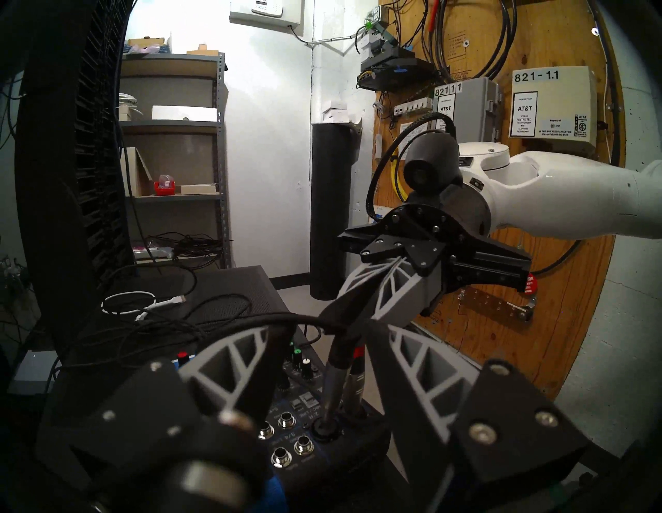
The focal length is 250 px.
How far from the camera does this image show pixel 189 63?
3.728 feet

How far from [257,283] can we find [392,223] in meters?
0.38

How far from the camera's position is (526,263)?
14.9 cm

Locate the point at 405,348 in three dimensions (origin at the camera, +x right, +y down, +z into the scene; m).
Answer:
(0.029, 0.036, 0.094)

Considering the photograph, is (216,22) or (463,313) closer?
(463,313)

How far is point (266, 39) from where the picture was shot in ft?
4.80

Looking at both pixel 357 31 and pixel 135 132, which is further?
pixel 357 31

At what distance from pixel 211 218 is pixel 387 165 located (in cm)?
116.3

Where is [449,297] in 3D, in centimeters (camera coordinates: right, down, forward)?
(55.3, 19.7, 113.1)

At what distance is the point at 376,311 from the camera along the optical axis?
14.5 cm

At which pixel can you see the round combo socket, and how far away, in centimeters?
[324, 428], 16.1 centimeters

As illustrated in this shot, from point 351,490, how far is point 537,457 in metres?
0.17

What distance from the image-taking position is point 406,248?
18.2 cm

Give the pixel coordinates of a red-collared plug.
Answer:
[356,362]

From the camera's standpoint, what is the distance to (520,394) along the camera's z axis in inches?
2.45

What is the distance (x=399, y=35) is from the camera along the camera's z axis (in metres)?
1.15

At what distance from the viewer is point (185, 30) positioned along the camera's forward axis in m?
1.21

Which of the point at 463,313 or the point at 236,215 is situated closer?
the point at 463,313

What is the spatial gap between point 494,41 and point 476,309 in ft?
3.48
